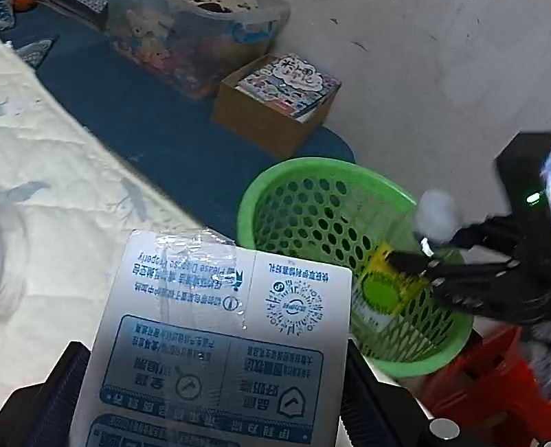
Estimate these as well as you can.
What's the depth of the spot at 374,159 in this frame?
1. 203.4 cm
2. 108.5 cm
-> 2.
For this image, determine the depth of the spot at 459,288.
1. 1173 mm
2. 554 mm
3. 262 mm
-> 3.
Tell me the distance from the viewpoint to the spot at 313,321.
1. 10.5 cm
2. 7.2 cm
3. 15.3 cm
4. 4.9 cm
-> 1.
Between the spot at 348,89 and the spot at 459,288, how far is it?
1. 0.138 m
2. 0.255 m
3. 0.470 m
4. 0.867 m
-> 4.
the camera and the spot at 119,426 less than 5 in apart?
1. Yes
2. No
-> 1.
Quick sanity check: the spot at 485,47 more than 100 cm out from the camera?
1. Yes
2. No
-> 2.
